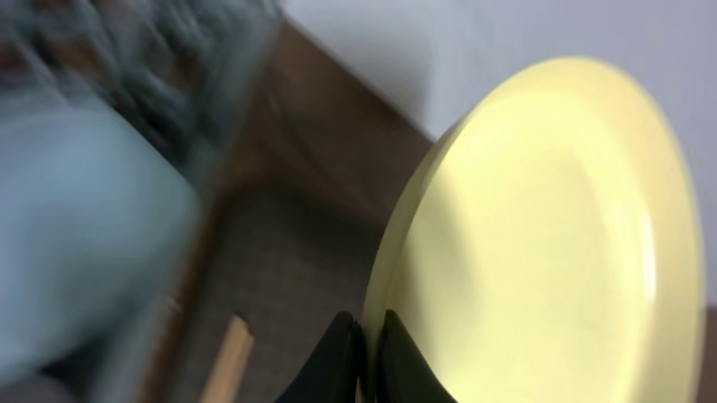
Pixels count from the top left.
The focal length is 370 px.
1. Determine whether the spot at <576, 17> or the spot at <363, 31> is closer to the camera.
the spot at <576, 17>
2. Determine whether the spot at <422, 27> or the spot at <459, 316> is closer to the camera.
the spot at <459, 316>
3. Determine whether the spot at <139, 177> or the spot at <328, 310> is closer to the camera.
the spot at <139, 177>
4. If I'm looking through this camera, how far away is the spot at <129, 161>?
24 cm
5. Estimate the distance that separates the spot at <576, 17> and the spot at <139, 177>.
35 cm
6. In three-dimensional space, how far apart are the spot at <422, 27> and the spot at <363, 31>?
6 cm
